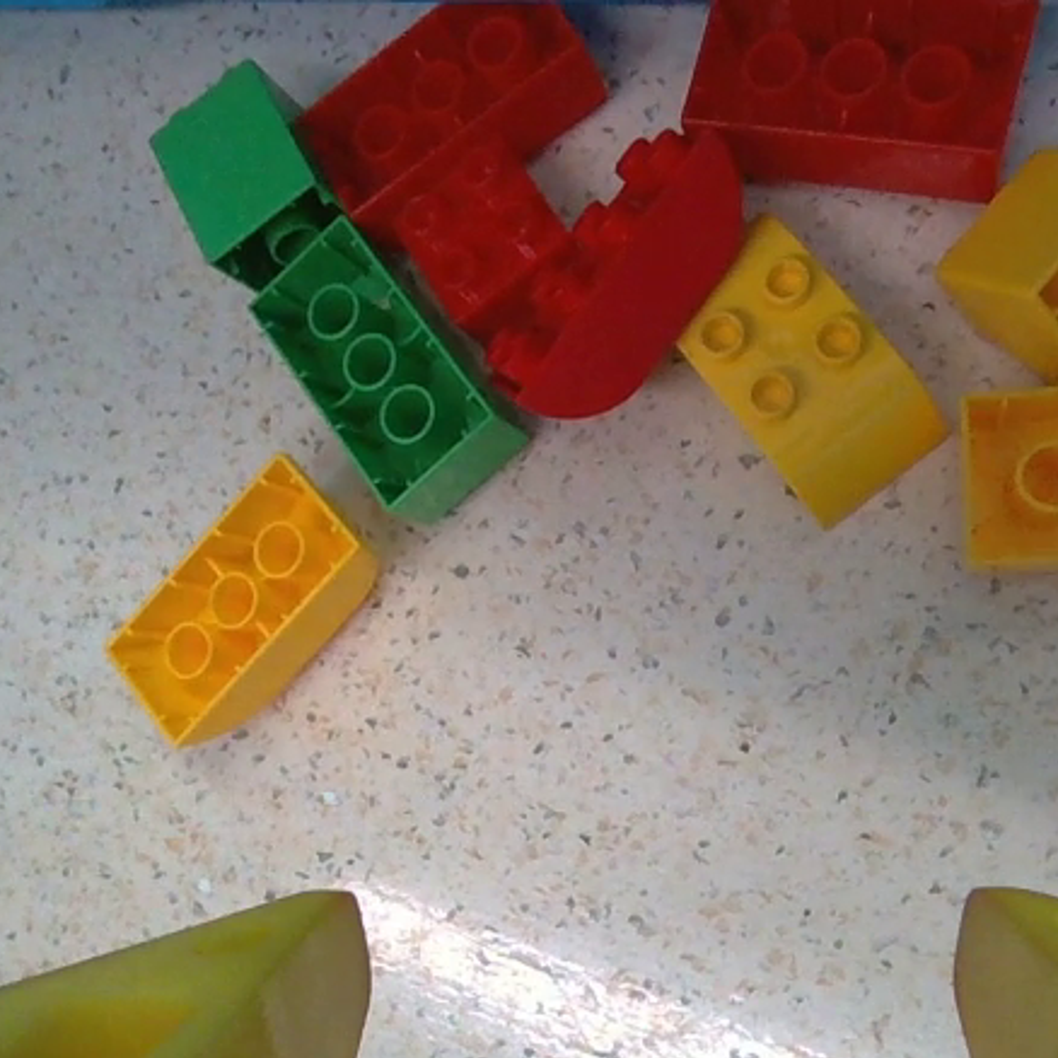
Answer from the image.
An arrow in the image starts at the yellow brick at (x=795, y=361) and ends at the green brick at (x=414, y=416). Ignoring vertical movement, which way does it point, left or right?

Left

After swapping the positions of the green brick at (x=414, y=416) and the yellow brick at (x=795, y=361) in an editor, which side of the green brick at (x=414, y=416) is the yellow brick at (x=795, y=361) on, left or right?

Left

